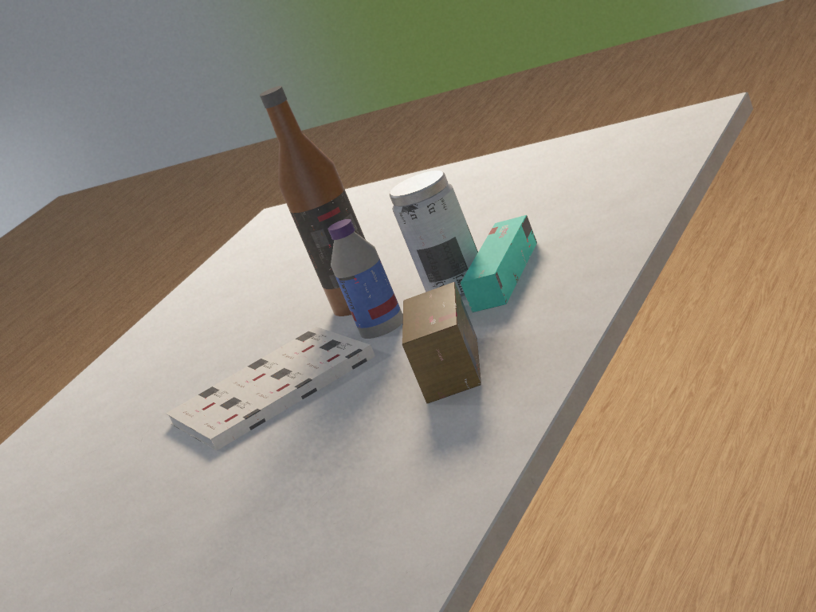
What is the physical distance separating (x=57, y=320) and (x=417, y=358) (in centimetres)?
437.2

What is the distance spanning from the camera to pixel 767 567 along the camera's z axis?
2.616m

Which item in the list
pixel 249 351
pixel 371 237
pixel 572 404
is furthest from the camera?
pixel 371 237

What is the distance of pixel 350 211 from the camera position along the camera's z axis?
195.1 centimetres

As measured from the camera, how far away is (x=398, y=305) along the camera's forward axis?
1.877m

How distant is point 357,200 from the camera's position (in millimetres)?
2467

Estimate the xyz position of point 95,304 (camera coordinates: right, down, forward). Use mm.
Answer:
(-1181, -8, 5790)

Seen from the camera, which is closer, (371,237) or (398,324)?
(398,324)

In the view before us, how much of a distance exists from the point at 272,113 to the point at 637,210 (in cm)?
47.2

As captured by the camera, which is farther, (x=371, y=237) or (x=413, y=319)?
(x=371, y=237)

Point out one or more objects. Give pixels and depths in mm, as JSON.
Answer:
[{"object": "bottle", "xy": [363, 282], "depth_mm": 1841}]

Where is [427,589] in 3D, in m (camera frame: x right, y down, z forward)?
(0.016, 0.237, 1.281)

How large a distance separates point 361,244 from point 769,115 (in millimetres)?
3252

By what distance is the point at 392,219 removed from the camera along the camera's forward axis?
7.532 feet

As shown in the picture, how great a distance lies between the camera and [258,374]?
1856 mm

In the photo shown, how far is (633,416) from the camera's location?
3.308 meters

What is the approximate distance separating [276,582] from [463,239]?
0.610m

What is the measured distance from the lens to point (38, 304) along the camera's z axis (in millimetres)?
6099
